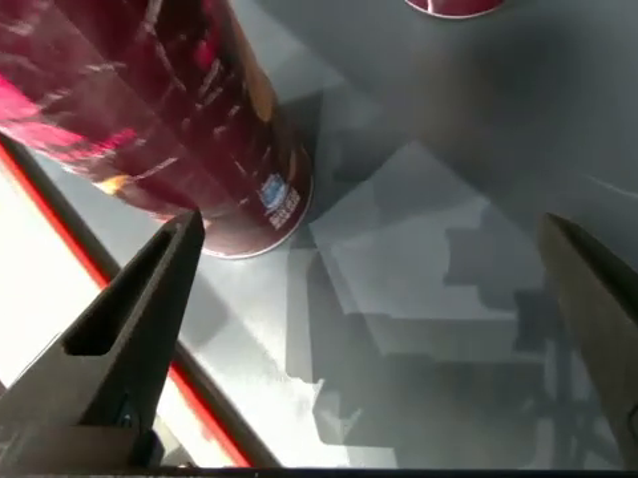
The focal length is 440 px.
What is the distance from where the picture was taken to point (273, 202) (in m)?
0.172

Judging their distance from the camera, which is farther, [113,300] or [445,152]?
[445,152]

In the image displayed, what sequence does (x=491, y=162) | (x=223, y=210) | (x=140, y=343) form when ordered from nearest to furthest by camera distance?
(x=140, y=343) → (x=223, y=210) → (x=491, y=162)

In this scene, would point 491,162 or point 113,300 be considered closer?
point 113,300

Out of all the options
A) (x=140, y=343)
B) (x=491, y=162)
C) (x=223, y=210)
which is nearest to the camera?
(x=140, y=343)

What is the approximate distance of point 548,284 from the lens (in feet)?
0.601

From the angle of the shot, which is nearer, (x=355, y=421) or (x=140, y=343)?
(x=140, y=343)

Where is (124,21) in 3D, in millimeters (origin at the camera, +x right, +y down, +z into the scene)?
(-34, -38, 77)

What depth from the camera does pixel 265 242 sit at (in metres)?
0.195

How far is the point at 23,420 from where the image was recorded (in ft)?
0.218

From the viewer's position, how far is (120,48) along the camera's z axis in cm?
8.0

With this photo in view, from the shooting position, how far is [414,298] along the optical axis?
0.624 ft

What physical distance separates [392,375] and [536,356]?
6.0 cm

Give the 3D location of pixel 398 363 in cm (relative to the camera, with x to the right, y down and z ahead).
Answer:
(3.4, 5.3, 18.4)

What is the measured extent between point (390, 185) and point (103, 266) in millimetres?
142

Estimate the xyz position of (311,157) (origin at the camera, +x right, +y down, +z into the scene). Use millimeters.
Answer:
(-4, -41, 217)

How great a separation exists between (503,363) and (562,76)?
143 millimetres

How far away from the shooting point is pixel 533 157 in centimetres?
20.0

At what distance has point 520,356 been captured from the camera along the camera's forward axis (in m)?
0.177

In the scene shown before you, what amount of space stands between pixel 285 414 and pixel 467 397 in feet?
0.251

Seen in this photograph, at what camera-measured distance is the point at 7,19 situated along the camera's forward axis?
6.6 cm

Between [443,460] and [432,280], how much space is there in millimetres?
73

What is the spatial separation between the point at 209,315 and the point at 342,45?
0.506 feet
